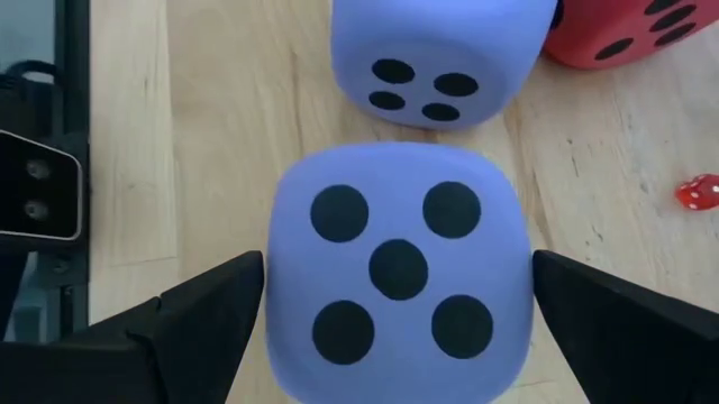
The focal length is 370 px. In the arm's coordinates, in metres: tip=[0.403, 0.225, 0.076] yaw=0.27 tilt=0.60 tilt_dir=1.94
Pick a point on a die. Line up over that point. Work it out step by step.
Die: at (281, 279)
Spot straight below the gripper: (397, 268)
Error right in the image ≈ -0.032 m
Error up in the image ≈ -0.005 m
Image right, in the arm's axes = (cos(yaw), sin(yaw)) = (cos(0.27), sin(0.27)) = (0.964, 0.267)
Image up, in the arm's axes = (-sin(yaw), cos(yaw)) = (-0.267, 0.964)
Move = error right · image right + error up · image up = -0.032 · (0.964, 0.267) + (-0.005) · (-0.267, 0.964) = (-0.030, -0.013) m
New position = tip + move = (0.403, 0.225) + (-0.030, -0.013) = (0.373, 0.212) m
Distance to move = √((-0.030)² + (-0.013)²) = 0.033 m
Lined up already (within 0.02 m)? 0.033 ≥ 0.02, so no
